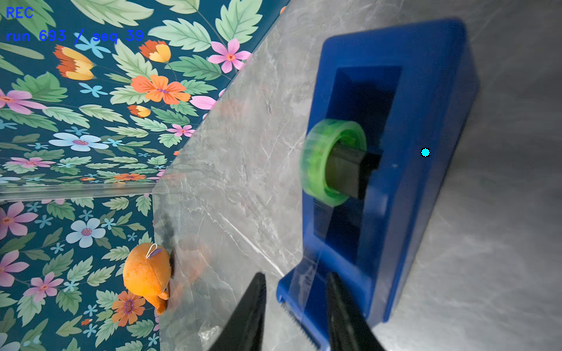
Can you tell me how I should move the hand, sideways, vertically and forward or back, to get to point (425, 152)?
5.2 cm to the right; 6.0 cm up; 1.0 cm forward
